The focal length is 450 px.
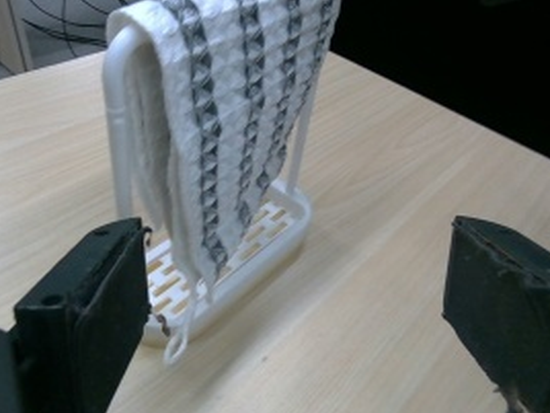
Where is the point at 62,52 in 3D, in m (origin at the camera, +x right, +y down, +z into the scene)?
(-0.842, -0.609, 1.739)

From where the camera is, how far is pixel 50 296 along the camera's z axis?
0.201 ft

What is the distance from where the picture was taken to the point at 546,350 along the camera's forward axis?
7.0 centimetres

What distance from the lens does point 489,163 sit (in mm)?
480

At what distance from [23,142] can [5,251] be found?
5.09 inches

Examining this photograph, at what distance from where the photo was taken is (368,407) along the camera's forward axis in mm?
264

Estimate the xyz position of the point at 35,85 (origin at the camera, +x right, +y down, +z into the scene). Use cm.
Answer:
(-25.2, -12.7, 46.1)

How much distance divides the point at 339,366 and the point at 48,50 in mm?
1879

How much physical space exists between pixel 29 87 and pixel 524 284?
1.651 feet

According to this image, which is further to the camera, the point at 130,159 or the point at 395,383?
the point at 395,383

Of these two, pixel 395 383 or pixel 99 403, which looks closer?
pixel 99 403

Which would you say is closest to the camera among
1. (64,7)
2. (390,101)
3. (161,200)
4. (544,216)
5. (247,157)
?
(161,200)

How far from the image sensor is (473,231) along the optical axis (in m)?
0.092

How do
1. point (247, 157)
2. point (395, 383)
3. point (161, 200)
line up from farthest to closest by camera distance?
point (395, 383)
point (247, 157)
point (161, 200)

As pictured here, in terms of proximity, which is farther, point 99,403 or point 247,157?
point 247,157

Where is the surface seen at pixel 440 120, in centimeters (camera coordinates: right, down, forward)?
(19.4, -10.1, 53.0)

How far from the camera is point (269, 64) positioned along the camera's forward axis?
0.680 feet

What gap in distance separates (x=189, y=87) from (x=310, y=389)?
19.2 cm

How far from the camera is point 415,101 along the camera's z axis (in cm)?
55.5

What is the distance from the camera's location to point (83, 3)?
1981mm

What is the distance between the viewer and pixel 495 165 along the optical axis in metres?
0.477

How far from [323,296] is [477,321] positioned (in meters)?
0.233

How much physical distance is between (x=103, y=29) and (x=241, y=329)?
1.982 meters
